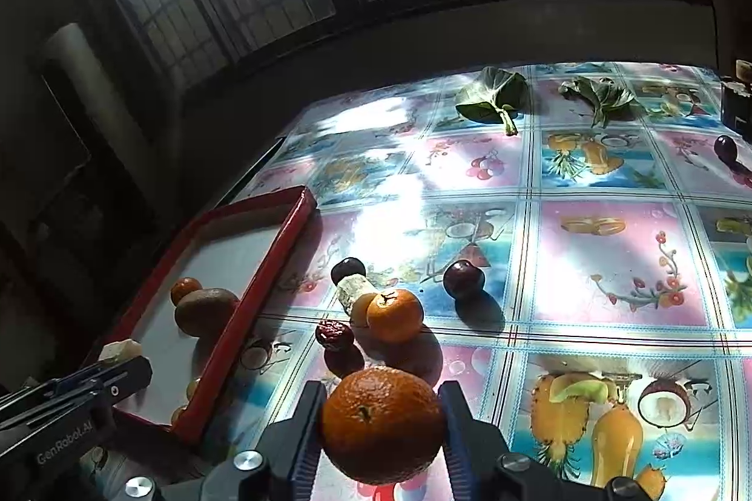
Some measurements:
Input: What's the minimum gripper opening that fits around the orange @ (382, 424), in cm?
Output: 4
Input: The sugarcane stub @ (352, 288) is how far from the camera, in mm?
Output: 258
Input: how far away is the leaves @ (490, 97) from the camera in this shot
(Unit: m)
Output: 0.45
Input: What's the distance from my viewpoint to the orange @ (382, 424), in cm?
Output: 10
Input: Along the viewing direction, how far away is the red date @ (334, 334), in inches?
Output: 10
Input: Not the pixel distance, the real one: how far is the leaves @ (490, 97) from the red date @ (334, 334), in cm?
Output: 41
